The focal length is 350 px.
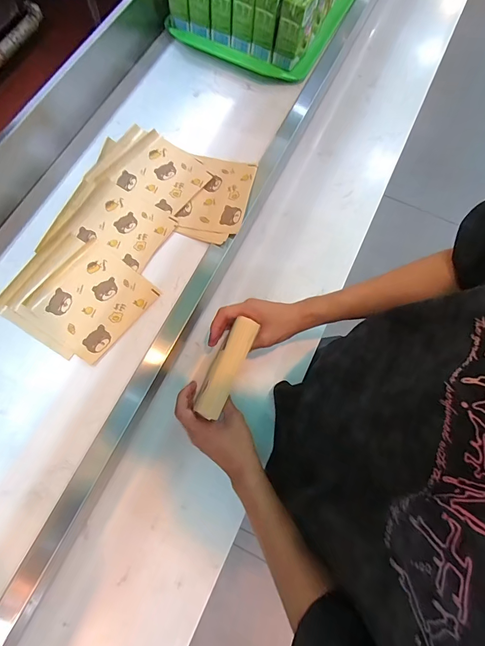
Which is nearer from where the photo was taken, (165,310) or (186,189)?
(165,310)

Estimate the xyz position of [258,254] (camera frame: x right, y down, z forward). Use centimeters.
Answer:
(2.9, -12.9, 64.1)

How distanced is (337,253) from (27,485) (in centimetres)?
61.9

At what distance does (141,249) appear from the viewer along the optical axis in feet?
1.707

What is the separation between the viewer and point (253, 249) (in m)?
0.638

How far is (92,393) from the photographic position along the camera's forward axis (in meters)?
0.460

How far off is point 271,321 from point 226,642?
4.088 ft

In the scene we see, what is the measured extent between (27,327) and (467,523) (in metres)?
0.524

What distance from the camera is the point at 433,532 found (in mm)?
209

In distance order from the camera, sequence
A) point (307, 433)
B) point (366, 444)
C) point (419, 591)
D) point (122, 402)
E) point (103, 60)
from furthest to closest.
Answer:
point (103, 60) > point (122, 402) > point (307, 433) > point (366, 444) > point (419, 591)

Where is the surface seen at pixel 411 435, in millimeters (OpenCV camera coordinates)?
(127, 84, 267)

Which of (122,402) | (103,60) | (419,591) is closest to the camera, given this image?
(419,591)

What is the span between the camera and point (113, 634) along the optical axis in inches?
19.49

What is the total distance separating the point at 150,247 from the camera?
522 millimetres

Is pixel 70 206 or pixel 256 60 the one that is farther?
pixel 256 60

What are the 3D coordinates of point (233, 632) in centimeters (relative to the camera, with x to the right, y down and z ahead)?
(-3.2, 101.4, 116.6)

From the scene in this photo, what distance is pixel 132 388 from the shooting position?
554mm

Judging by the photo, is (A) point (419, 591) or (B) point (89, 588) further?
(B) point (89, 588)

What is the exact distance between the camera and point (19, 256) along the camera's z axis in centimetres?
50.9

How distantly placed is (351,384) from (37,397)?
400mm

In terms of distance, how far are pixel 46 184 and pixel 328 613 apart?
690 mm

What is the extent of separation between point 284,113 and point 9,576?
0.774 metres

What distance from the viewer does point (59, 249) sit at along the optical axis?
0.515 meters
